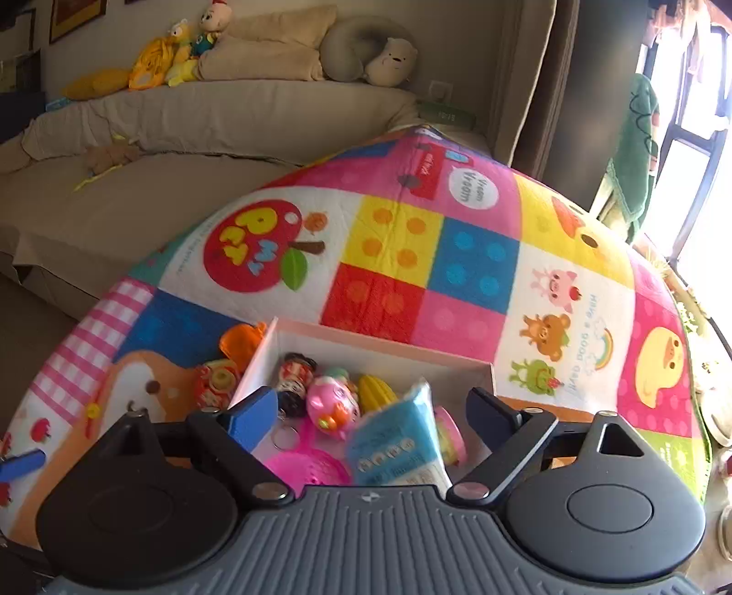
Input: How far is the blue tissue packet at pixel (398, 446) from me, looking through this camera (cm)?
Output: That's 21.1cm.
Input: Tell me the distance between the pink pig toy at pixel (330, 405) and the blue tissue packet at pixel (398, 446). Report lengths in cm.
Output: ~6.7cm
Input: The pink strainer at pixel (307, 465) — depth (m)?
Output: The pink strainer at pixel (307, 465) sits about 0.217m away.
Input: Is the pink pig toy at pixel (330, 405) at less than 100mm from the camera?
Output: No
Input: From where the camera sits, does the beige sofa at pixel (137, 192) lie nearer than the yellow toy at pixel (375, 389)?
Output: No
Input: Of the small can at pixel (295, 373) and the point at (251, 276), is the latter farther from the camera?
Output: Yes
